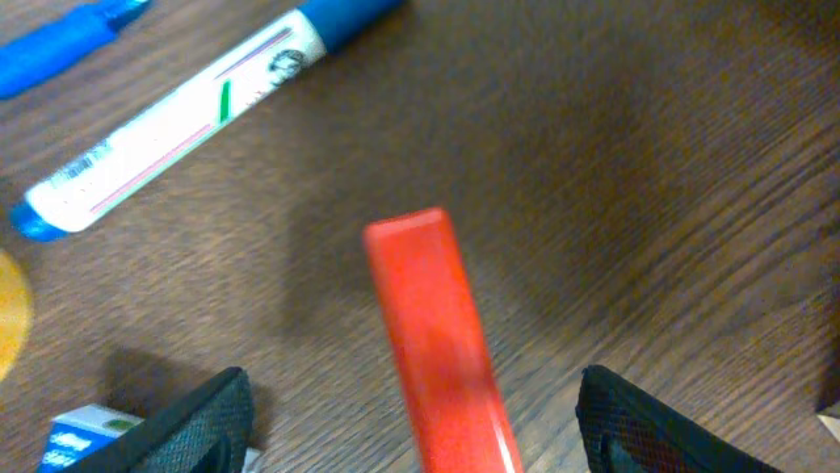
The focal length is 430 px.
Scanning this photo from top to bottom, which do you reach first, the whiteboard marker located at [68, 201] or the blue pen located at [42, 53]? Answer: The blue pen
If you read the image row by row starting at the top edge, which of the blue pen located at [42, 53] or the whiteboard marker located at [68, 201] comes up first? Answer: The blue pen
